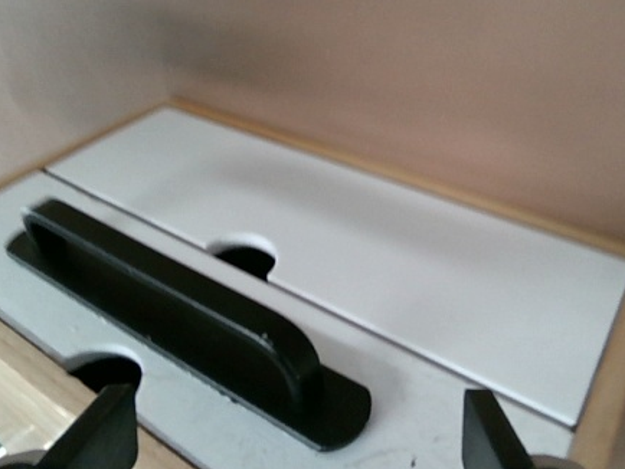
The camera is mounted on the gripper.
### How much further along its pointing direction must the tool tip go to reach the level of the handle at pixel 281,389?
a. 2.0 centimetres b. 3.3 centimetres c. 5.4 centimetres d. 8.9 centimetres
b.

